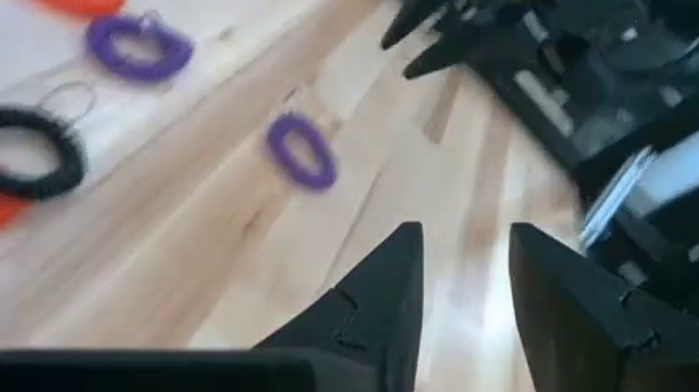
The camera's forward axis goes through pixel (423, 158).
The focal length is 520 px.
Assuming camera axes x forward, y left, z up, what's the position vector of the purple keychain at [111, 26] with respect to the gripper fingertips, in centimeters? (17.2, 18.1, 9.1)
